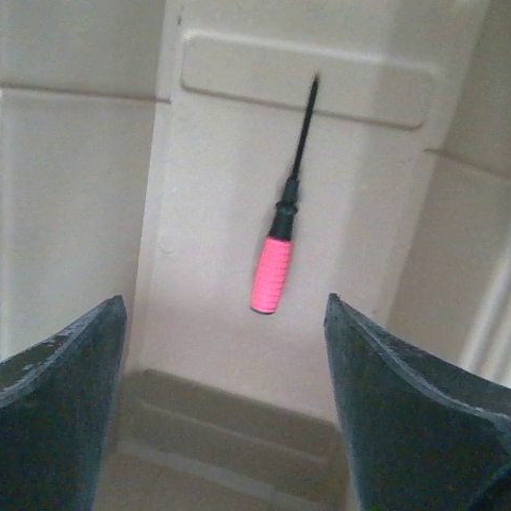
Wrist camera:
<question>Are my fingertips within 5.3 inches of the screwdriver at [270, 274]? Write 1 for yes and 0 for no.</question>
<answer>0</answer>
